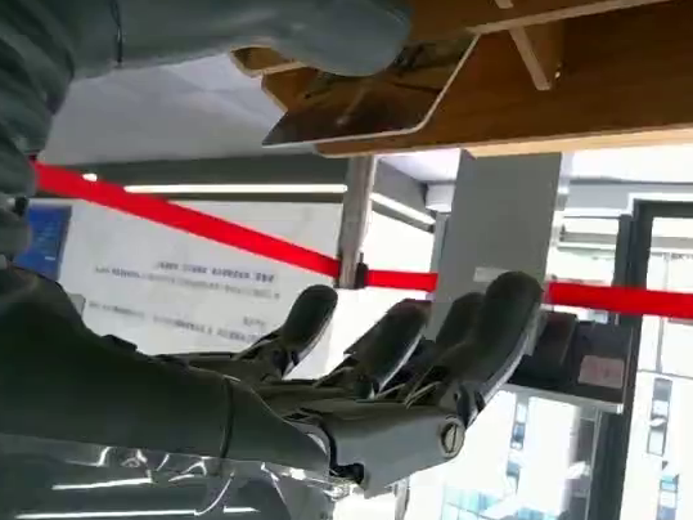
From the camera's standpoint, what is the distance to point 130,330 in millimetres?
4470

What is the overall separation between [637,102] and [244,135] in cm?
346.5

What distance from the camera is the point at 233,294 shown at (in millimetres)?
3869

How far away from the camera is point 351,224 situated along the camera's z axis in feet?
4.851

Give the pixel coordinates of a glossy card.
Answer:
(369, 94)

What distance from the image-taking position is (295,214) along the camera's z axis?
11.703ft

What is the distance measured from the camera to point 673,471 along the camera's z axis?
3106mm

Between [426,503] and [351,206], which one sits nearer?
[351,206]

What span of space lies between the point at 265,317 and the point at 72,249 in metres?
2.384

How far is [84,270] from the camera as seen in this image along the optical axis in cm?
493.8

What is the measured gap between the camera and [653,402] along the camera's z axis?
3.246 meters

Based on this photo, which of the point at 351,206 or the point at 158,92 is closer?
the point at 351,206

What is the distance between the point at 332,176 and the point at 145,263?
183.7cm

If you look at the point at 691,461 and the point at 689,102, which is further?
the point at 691,461

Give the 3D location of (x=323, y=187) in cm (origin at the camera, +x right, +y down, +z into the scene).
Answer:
(-13.2, -45.0, 350.2)

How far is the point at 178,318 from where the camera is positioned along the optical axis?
4156 mm

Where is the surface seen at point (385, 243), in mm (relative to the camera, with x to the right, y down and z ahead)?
(267, -106, 3709)

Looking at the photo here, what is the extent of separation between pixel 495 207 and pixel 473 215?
45 mm
